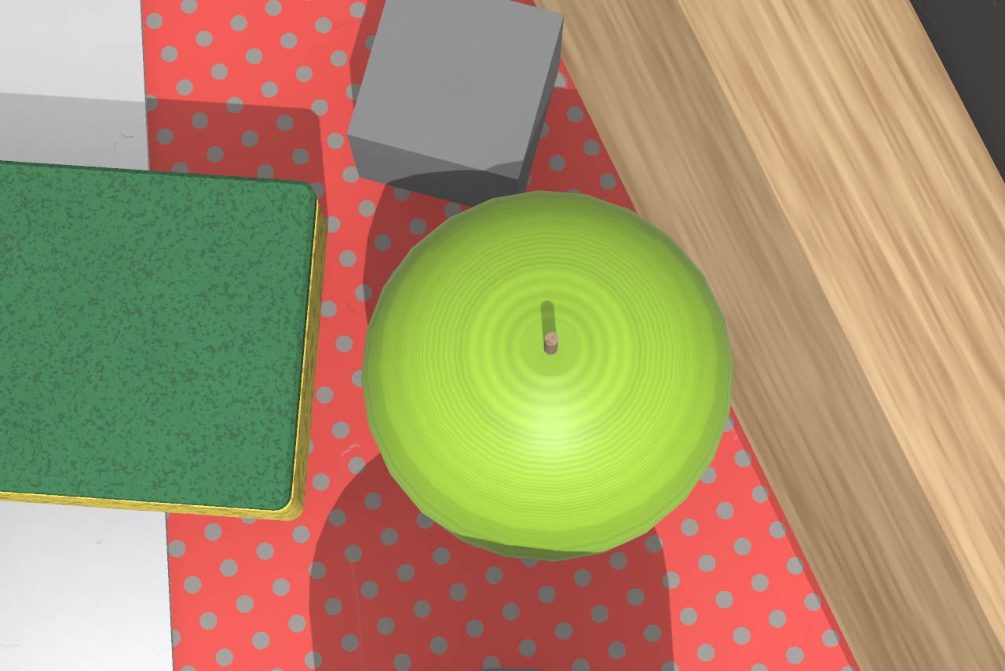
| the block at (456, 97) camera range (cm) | 42.4 |
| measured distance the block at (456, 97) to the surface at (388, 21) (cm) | 2.2 |
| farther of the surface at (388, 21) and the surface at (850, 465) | surface at (850, 465) |
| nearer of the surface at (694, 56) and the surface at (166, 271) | surface at (166, 271) |
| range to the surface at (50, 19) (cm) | 46.3 |
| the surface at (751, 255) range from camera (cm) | 114.5 |
